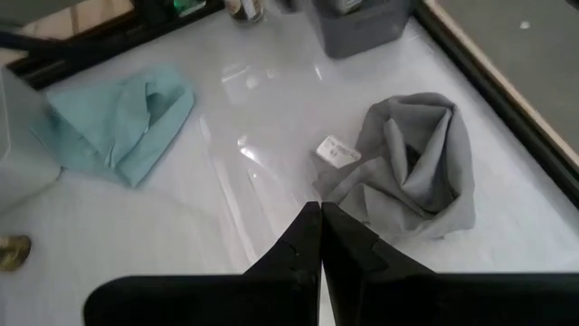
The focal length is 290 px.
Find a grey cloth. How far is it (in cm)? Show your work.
Position in the image: (404, 189)
Endpoints: (317, 176), (471, 161)
Apparent size = sqrt((471 - 317)^2 + (176 - 161)^2) = 155 px
Physical size ≈ 16.0 cm
Distance = focal length * physical size / apparent size = 290 * 16.0 / 155 = 29.9 cm
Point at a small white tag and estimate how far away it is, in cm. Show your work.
Position in the image: (340, 155)
Endpoints: (321, 143), (352, 162)
Apparent size = sqrt((352 - 321)^2 + (162 - 143)^2) = 36 px
Physical size ≈ 4.5 cm
Distance = focal length * physical size / apparent size = 290 * 4.5 / 36 = 36.2 cm
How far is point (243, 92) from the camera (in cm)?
44.4
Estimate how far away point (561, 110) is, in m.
1.266
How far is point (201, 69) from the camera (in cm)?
47.4
